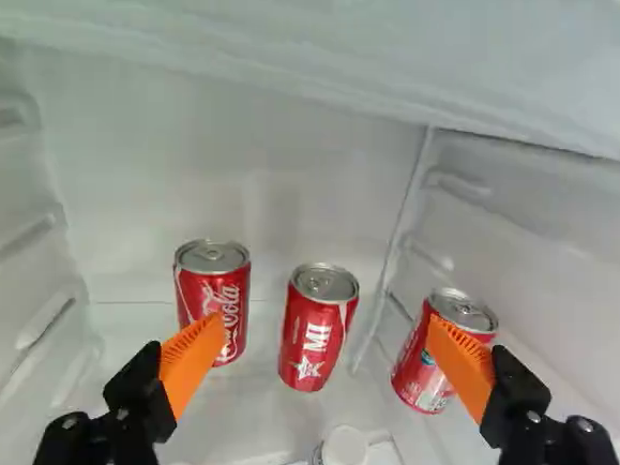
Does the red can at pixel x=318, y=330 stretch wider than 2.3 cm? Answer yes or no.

yes

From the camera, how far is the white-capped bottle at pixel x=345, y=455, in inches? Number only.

8.6

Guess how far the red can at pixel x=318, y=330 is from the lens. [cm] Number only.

19.1

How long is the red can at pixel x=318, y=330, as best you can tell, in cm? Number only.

11.1

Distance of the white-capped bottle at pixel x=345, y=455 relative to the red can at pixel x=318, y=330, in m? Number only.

0.122

